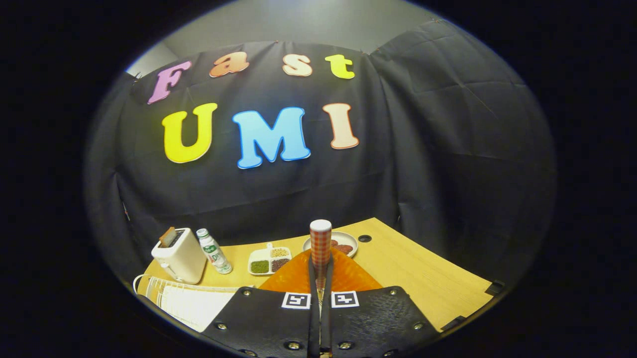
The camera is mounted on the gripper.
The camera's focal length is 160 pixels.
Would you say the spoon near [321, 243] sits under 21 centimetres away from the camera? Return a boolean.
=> true
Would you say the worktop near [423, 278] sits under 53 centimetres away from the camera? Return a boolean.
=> true
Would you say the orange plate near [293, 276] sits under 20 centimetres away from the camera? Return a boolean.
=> true
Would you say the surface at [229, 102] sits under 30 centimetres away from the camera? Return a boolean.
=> false
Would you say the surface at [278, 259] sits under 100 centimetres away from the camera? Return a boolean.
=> true
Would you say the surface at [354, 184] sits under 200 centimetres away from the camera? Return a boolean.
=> true
